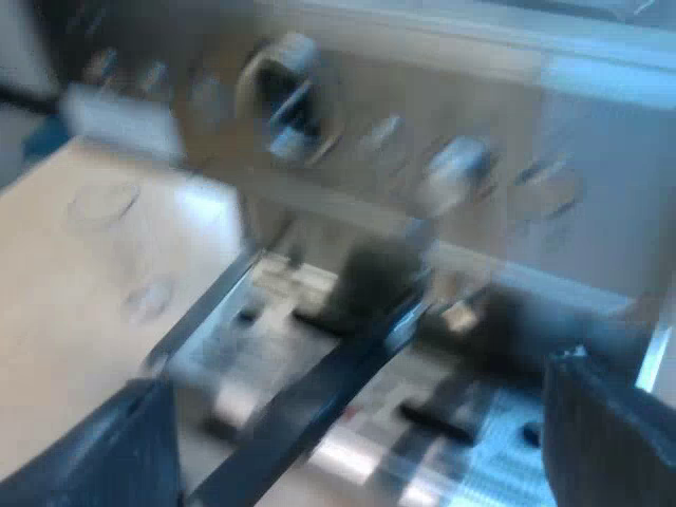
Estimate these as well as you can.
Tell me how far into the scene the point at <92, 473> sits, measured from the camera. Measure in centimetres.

8 cm

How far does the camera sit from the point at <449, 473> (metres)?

0.40 m

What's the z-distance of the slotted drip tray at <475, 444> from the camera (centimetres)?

41 cm

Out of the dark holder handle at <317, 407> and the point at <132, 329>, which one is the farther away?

the point at <132, 329>

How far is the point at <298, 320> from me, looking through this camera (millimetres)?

489 mm

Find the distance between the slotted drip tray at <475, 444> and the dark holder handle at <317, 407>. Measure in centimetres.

15 cm

